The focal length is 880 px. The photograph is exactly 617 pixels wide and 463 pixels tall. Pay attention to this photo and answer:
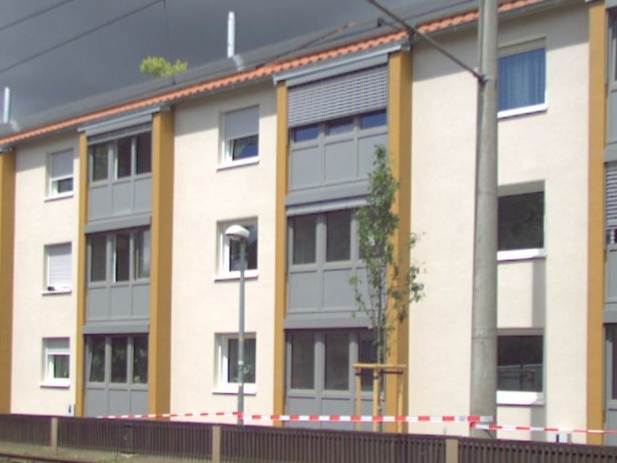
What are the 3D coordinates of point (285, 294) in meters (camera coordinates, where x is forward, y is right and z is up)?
(19.34, -0.52, -1.35)

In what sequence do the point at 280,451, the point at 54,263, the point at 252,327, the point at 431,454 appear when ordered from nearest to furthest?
the point at 431,454, the point at 280,451, the point at 252,327, the point at 54,263

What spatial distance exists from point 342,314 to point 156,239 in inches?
228

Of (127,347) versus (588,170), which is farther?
(127,347)

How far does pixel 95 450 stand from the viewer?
15.0 metres

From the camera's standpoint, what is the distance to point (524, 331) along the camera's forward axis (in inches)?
669

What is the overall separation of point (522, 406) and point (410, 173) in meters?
5.05

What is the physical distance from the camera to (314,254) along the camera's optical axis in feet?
62.4

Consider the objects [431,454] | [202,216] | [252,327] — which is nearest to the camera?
[431,454]

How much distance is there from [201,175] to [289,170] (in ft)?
9.92

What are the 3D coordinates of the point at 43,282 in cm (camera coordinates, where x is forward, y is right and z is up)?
(2507, -775, -139)

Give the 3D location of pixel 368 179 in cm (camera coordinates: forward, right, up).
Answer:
(1545, 98, 83)

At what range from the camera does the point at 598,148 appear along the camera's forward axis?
15866mm

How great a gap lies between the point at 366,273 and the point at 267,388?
3691 mm

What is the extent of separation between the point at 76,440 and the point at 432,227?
26.4 ft

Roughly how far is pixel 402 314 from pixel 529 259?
117 inches

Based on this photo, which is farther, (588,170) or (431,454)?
(588,170)

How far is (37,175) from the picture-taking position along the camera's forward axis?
25.7m

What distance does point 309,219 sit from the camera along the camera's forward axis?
20175 millimetres

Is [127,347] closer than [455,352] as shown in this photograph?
No

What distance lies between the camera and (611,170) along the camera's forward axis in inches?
620

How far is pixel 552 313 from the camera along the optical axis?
16429 millimetres

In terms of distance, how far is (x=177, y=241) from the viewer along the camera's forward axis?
22.0 metres
